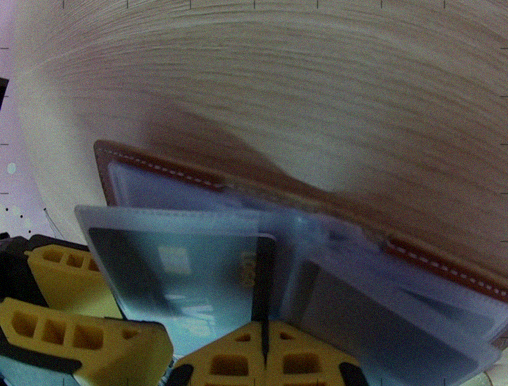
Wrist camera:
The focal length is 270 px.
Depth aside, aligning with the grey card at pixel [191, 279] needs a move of 0.024 metres to the left and 0.029 metres up.
